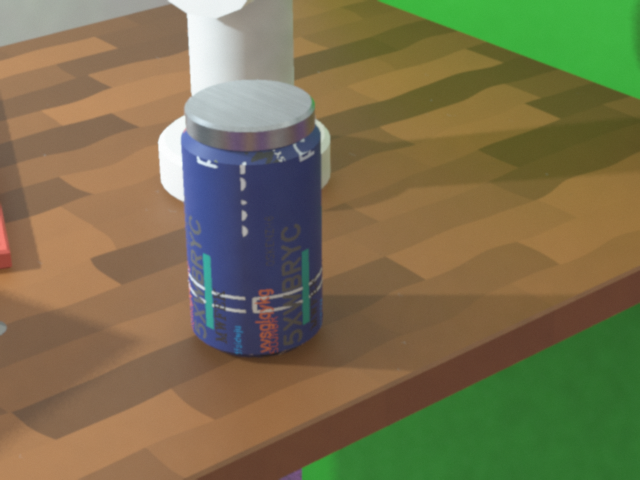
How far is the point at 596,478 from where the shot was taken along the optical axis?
1386mm

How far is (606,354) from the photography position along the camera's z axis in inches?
52.11

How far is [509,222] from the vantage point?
100.7 cm

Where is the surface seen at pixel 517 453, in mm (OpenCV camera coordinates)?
(198, 214, 1470)

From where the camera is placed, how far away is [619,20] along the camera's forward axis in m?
1.192

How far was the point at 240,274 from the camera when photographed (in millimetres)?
825

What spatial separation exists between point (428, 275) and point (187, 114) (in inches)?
8.53

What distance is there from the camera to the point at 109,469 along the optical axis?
0.763 meters

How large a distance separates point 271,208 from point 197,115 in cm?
6.5

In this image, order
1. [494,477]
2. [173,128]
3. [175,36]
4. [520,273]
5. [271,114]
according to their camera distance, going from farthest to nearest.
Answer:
[494,477], [175,36], [173,128], [520,273], [271,114]

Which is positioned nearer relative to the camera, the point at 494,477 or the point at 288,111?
the point at 288,111

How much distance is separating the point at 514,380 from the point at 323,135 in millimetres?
478

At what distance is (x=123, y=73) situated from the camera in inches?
49.68

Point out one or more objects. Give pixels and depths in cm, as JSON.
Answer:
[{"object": "jar", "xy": [253, 216], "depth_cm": 80.7}]

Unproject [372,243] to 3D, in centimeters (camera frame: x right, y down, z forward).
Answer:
(3.5, 0.2, 98.2)

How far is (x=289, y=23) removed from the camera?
100.9 cm

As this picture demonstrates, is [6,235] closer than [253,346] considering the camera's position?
No

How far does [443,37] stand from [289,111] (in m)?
0.555
